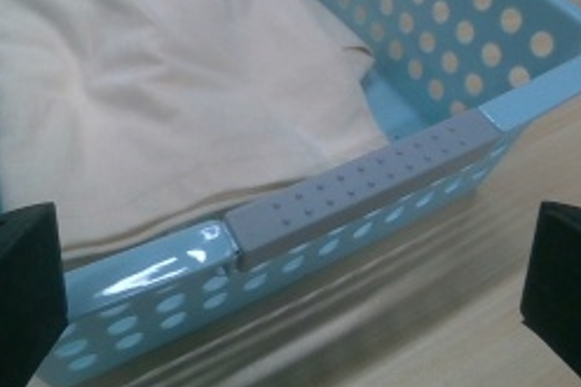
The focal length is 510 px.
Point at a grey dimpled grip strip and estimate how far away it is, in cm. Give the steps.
Pixel: (315, 207)
Endpoints: (353, 163), (375, 210)
Size in the image = √((375 − 353)² + (210 − 163)²) = 52 px
Actual size ≈ 1.3 cm
Depth = focal length × actual size ÷ size in the image = 510 × 1.3 ÷ 52 = 12.8 cm
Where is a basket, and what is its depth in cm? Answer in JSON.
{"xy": [488, 48], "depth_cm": 20.0}
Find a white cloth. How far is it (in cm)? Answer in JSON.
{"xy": [162, 73], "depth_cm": 21.8}
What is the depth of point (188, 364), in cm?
17.9
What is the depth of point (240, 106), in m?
0.224
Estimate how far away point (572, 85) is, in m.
0.149
